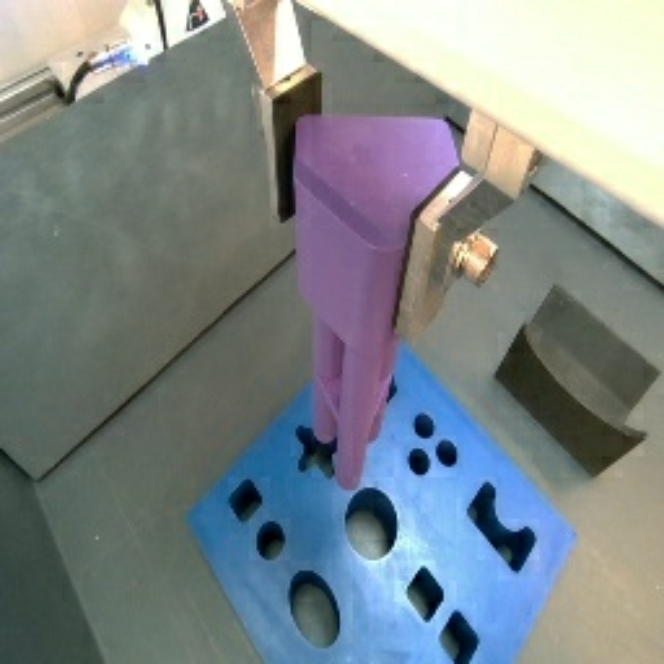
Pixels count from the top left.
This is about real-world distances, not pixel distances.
* **Distance (the point at [379, 99], the point at [247, 185]):** 23.1 centimeters.
* **closer: the point at [247, 185] or the point at [478, 571]:** The point at [478, 571].
* **the point at [172, 94] depth (from camera):** 40.6 centimeters.
* **the point at [566, 429]/the point at [379, 99] closer to camera:** The point at [566, 429].
* **the point at [247, 535] depth value:** 32.2 centimeters.
